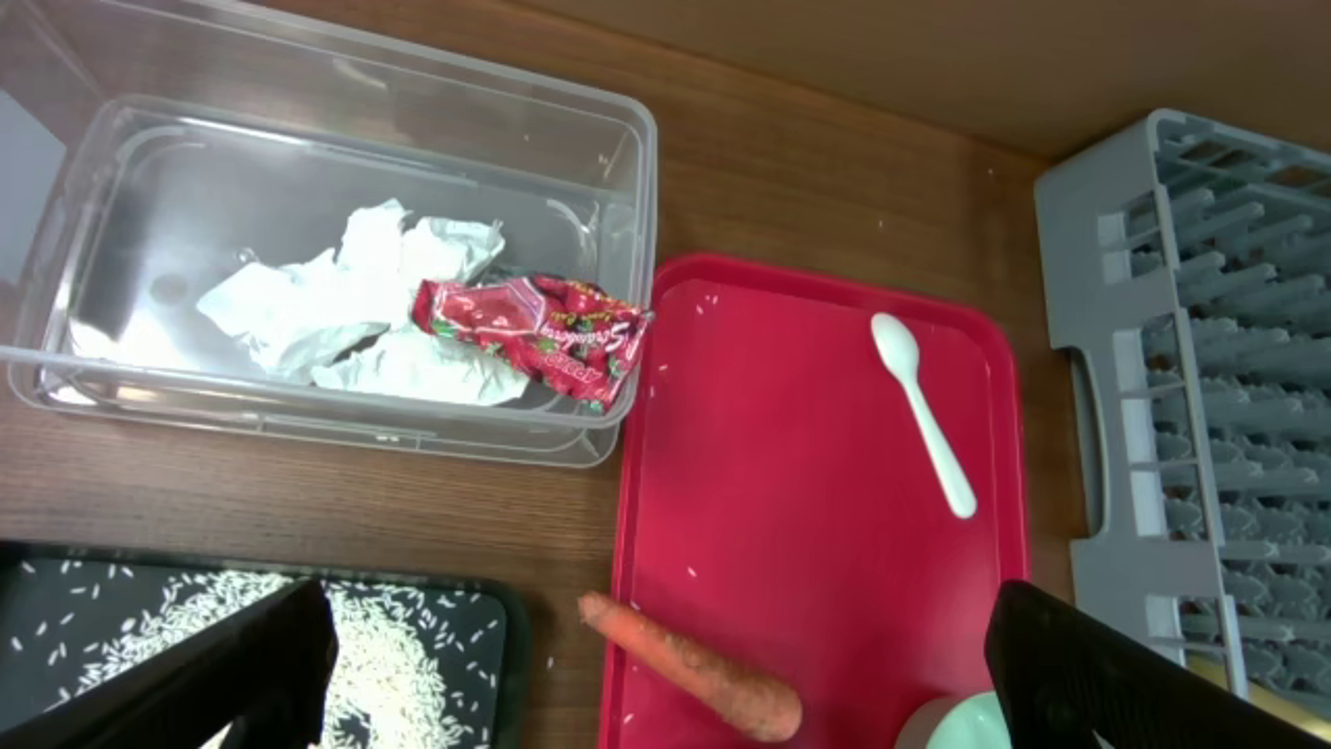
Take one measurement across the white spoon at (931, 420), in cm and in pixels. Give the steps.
Real size ≈ 15.5 cm
Edges: (883, 315), (973, 512)
Apparent size = sqrt((973 - 883)^2 + (512 - 315)^2) = 217 px
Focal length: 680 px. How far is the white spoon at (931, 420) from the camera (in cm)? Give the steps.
Depth = focal length * real size / apparent size = 680 * 15.5 / 217 = 48.6 cm
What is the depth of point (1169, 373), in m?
0.46
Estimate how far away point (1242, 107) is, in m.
0.52
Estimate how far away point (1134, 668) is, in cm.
6.8
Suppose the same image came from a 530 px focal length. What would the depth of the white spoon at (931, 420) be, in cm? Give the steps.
Depth = focal length * real size / apparent size = 530 * 15.5 / 217 = 37.9 cm
